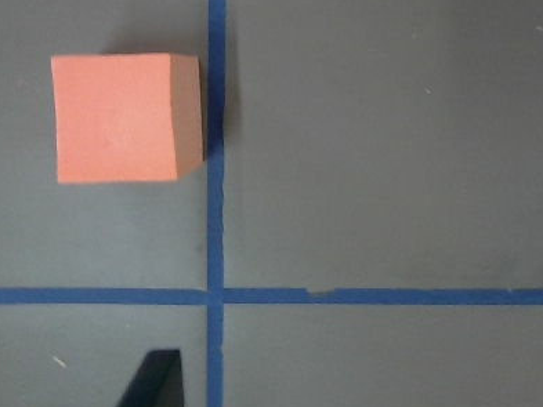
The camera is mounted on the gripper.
<question>how far to strafe and how far to raise or lower to aim at the orange block at x=127, y=108
Options: left 108 millimetres and down 50 millimetres | right 108 millimetres and down 50 millimetres | right 108 millimetres and up 50 millimetres | left 108 millimetres and up 50 millimetres</question>
<answer>left 108 millimetres and up 50 millimetres</answer>
<question>Does the TCP fall short of the orange block at x=127, y=108 after 350 millimetres along its heading?
Options: Yes | No</question>
<answer>No</answer>
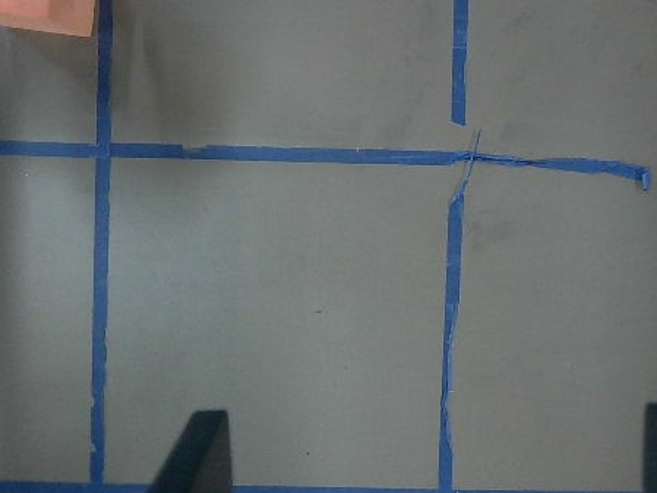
<question>how far to strafe and how far to raise or lower to aim at the orange block at x=43, y=6
Options: right 217 millimetres and down 131 millimetres | right 217 millimetres and up 131 millimetres | left 217 millimetres and down 131 millimetres | left 217 millimetres and up 131 millimetres</question>
<answer>left 217 millimetres and up 131 millimetres</answer>
<question>Does the TCP fall short of the orange block at x=43, y=6 after 360 millimetres along its heading?
Options: No | Yes</question>
<answer>No</answer>
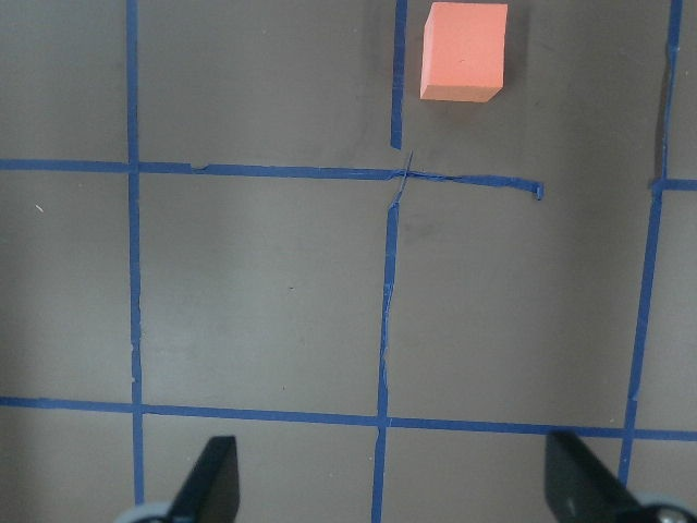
<question>how far to strafe and how far to raise or lower to aim at the orange block at x=463, y=33
Options: left 74 millimetres and down 207 millimetres | left 74 millimetres and up 207 millimetres | right 74 millimetres and up 207 millimetres | right 74 millimetres and down 207 millimetres</question>
<answer>right 74 millimetres and up 207 millimetres</answer>
<question>Does the TCP fall short of the orange block at x=463, y=33 after 400 millimetres along its heading?
Options: No | Yes</question>
<answer>No</answer>
